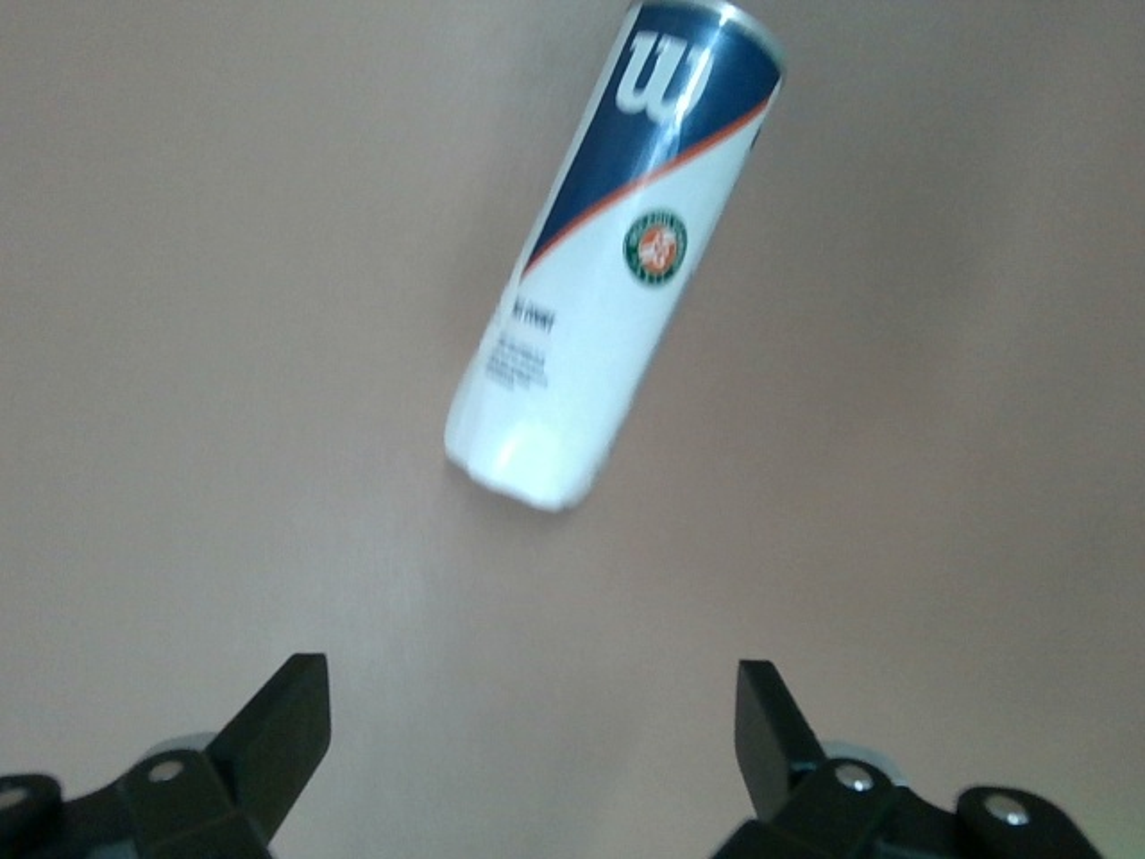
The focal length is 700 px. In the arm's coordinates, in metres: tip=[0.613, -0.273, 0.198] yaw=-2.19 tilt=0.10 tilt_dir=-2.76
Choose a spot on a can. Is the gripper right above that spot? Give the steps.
Can: pixel (686, 90)
Spot straight below the gripper: (526, 501)
Error right in the picture ≈ 0.067 m
Error up in the picture ≈ 0.179 m
Picture right, in the arm's axes = (cos(yaw), sin(yaw)) = (cos(-2.19), sin(-2.19)) = (-0.580, -0.814)
Picture up, in the arm's axes = (-sin(yaw), cos(yaw)) = (0.814, -0.580)
Move = error right × picture right + error up × picture up = 0.067 × (-0.580, -0.814) + 0.179 × (0.814, -0.580) = (0.107, -0.158) m
Target = tip + move = (0.613, -0.273) + (0.107, -0.158) = (0.720, -0.431) m
Length of the move = √(0.107² + (-0.158)²) = 0.191 m
Lined up (within 0.02 m)? 0.191 ≥ 0.02, so no
